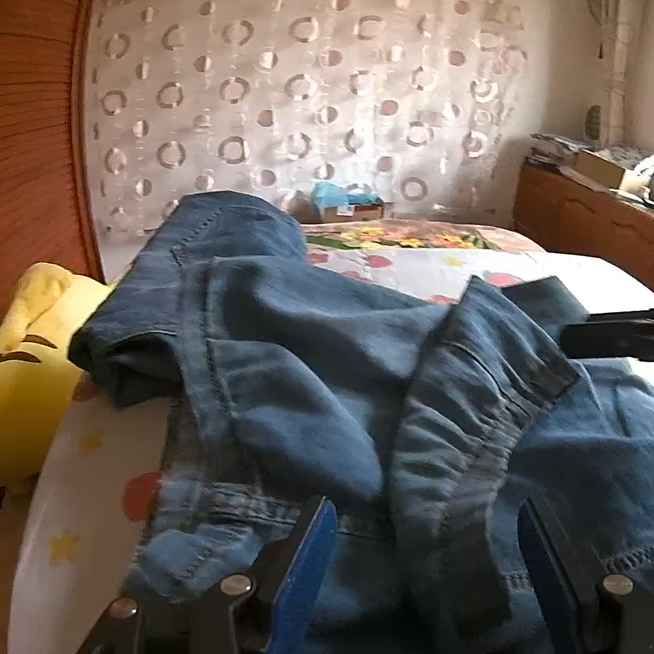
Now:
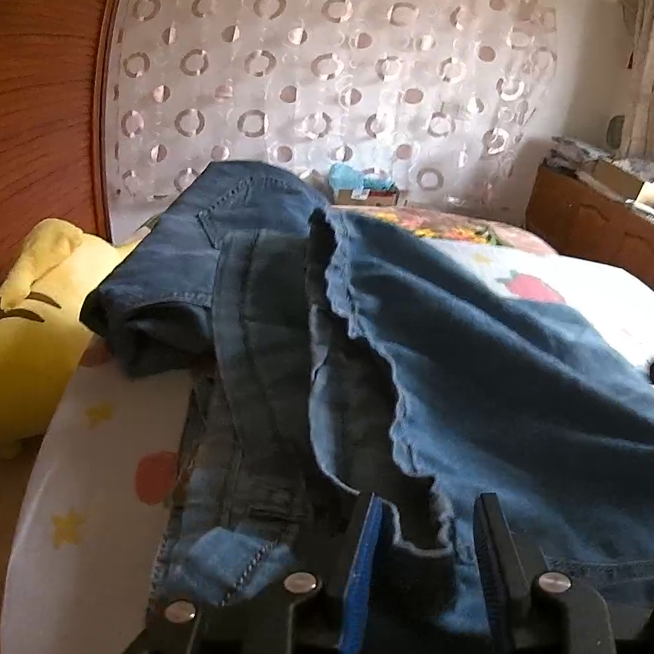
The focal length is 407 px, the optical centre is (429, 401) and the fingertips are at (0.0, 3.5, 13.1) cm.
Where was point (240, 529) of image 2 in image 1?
[198, 531]
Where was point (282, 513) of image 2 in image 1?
[237, 514]
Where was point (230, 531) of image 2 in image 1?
[184, 533]
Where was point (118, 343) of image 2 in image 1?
[102, 377]
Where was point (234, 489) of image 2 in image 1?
[197, 496]
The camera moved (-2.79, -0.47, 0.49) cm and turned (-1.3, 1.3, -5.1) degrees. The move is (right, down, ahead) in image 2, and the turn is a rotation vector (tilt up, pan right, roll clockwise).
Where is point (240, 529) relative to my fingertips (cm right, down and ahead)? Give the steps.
Same point in image 1: (198, 531)
Lens distortion: too large to triangulate
Depth by eye: about 11.9 cm
Right of the camera: about -6.2 cm
Down from the camera: about 4.2 cm
From the fingertips = (right, down, depth) - fingertips = (-6.2, 4.2, 11.9) - (0.0, 3.5, 13.1) = (-6.2, 0.7, -1.2) cm
Between the fingers? no
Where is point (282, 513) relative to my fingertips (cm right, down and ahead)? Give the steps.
Same point in image 1: (237, 514)
Lens distortion: too large to triangulate
Depth by eye: about 12.8 cm
Right of the camera: about -5.0 cm
Down from the camera: about 3.8 cm
From the fingertips = (right, down, depth) - fingertips = (-5.0, 3.8, 12.8) - (0.0, 3.5, 13.1) = (-5.0, 0.3, -0.3) cm
Between the fingers? maybe
